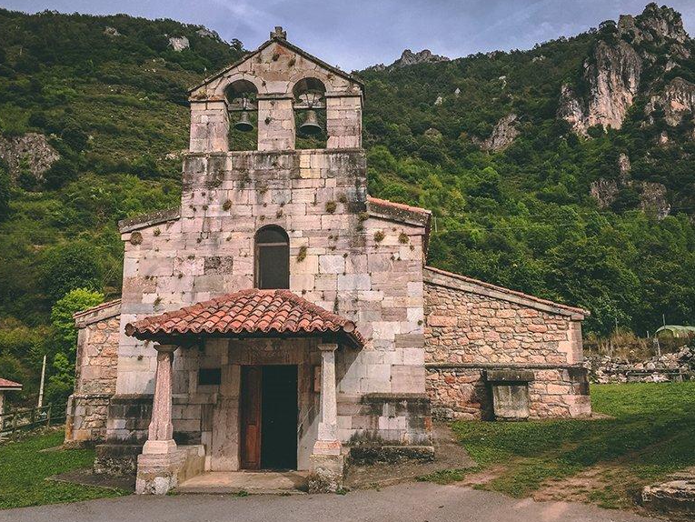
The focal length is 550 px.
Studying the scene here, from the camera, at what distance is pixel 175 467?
29.3ft

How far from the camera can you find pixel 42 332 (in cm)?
3317

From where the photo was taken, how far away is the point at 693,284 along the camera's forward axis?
130 feet

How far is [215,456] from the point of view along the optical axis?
10245 millimetres

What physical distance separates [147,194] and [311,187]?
42244 millimetres

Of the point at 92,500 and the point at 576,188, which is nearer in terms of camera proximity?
the point at 92,500

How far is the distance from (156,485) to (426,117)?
7252cm

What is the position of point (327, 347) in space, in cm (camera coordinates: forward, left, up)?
(911, 33, -144)

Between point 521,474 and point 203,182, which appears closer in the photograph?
point 521,474

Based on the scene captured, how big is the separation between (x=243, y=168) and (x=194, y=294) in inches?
110

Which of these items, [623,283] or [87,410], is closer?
[87,410]

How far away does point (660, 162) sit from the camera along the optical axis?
205ft

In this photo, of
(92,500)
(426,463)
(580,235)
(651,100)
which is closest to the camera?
(92,500)

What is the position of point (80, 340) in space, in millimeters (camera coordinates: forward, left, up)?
(15459, 7548, -2246)

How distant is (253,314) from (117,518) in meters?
3.56

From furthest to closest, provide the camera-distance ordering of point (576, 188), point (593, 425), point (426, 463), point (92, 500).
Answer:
point (576, 188)
point (593, 425)
point (426, 463)
point (92, 500)

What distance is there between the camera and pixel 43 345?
31.4 m

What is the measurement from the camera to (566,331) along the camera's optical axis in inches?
566

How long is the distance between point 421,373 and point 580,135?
6850 cm

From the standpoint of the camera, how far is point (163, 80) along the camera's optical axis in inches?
2947

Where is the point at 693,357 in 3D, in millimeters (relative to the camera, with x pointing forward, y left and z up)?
(24436, -15387, -4301)

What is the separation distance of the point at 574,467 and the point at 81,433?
40.5 ft

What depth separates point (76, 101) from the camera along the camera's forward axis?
65131 millimetres
